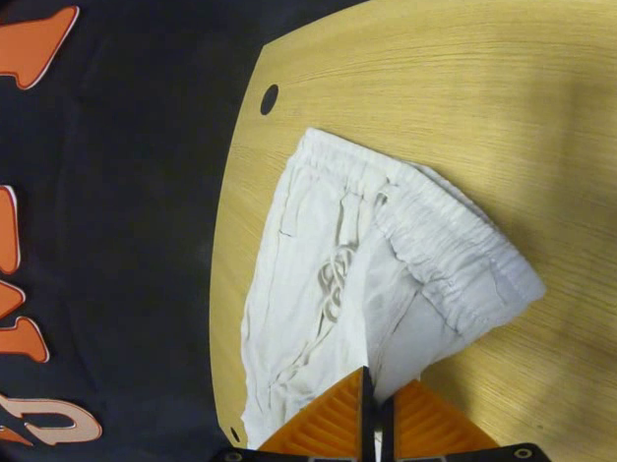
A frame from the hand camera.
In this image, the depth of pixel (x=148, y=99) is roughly 453 mm.
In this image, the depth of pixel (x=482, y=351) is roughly 163 mm.
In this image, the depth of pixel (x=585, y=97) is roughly 113 mm.
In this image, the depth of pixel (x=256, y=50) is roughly 536 mm.
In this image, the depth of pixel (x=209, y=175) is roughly 581 mm.
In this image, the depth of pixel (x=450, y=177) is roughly 194 mm.
